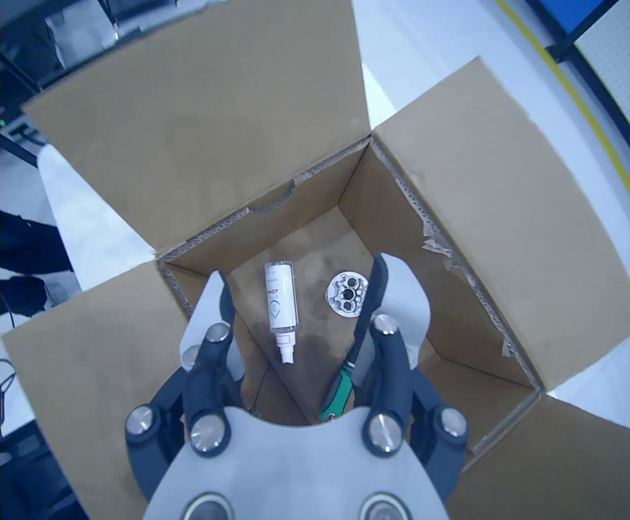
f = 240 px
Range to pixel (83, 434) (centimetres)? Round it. 15 cm
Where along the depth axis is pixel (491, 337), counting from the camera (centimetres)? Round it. 23 cm
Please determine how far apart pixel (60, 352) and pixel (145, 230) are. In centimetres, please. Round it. 10 cm
